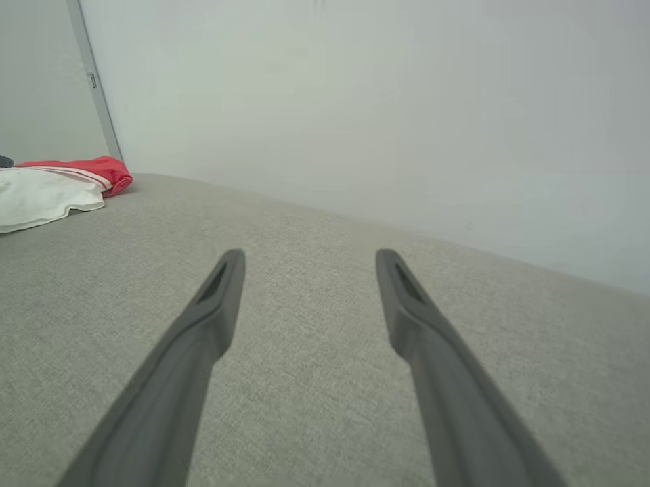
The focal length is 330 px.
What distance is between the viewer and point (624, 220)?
41.6cm

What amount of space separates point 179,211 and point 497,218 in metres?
0.443

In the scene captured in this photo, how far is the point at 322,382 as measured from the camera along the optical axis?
0.186 metres

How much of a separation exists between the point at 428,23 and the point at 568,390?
44.7 cm

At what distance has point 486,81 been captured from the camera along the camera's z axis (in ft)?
1.406

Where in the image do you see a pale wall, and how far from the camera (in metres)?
[417, 101], 0.480 metres

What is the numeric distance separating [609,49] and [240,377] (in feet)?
1.612

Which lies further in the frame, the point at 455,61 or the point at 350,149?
the point at 350,149

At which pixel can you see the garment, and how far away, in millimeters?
(32, 192), 385 millimeters

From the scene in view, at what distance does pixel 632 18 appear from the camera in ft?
1.104

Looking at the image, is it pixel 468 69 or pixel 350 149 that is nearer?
pixel 468 69

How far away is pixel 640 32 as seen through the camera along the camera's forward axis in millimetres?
338

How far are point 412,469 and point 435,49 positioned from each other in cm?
47.8

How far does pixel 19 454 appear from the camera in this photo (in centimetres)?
15.0

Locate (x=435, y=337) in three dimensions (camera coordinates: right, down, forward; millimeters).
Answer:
(24, 21, 74)

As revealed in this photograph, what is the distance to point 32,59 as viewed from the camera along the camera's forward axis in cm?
71.7

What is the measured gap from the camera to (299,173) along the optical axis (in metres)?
0.646

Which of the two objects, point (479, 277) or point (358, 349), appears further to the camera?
point (479, 277)

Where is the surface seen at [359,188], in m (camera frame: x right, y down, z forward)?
(0.061, -0.099, 0.591)
